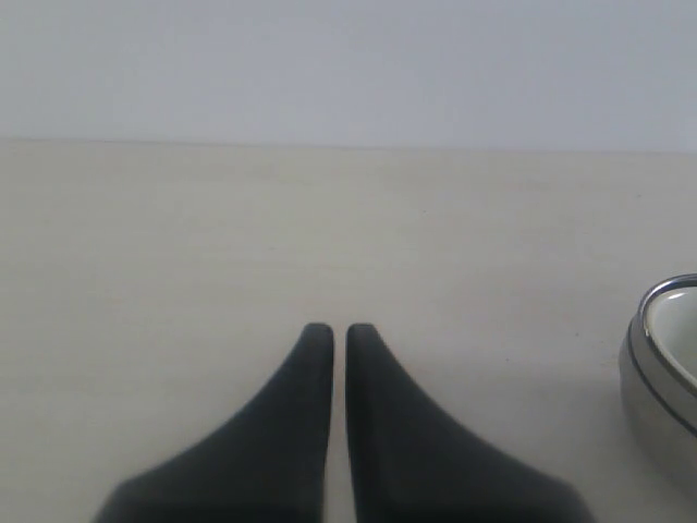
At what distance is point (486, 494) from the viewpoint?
54 millimetres

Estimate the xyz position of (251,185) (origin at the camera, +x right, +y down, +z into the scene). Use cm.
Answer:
(-10.5, -5.7, 59.2)

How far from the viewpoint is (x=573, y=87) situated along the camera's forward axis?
0.65 m

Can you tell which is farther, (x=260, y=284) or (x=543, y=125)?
(x=543, y=125)

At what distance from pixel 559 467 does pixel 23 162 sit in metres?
0.62

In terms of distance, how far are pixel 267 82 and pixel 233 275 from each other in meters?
0.28

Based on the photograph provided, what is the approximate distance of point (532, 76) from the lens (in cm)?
64.1

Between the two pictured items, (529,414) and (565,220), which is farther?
(565,220)

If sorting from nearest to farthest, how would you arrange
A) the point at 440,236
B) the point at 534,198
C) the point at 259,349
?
the point at 259,349 → the point at 440,236 → the point at 534,198

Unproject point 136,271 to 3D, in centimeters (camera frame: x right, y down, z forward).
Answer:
(-17.6, 2.9, 45.2)

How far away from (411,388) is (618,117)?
692 mm

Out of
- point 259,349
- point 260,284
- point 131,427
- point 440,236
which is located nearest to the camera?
point 131,427

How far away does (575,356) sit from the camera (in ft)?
1.26

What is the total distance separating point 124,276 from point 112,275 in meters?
0.01

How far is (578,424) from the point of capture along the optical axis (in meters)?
0.33

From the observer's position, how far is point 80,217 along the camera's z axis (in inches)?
20.64

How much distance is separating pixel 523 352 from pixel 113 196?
42.6 cm

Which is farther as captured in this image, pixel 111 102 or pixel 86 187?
pixel 111 102

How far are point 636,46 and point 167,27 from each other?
0.53 m

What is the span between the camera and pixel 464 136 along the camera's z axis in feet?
2.24

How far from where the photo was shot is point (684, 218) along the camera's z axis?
0.56 meters

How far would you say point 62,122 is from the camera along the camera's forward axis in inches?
26.10

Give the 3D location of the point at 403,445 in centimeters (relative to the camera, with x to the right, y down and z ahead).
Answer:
(0.7, 2.6, 6.8)
